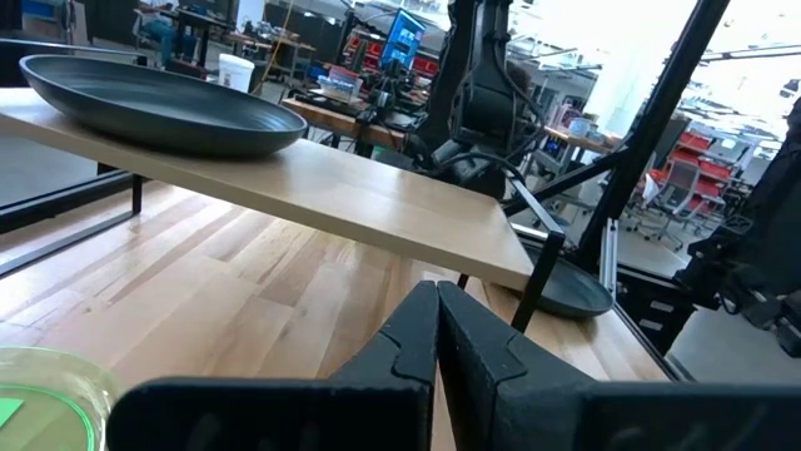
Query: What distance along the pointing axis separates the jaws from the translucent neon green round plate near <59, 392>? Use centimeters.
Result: 10.7 centimeters
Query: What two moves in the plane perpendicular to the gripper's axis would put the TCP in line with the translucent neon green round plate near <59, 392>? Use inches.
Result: left: 9.0 inches and down: 5.1 inches
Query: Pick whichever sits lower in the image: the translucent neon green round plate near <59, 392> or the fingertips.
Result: the translucent neon green round plate near <59, 392>
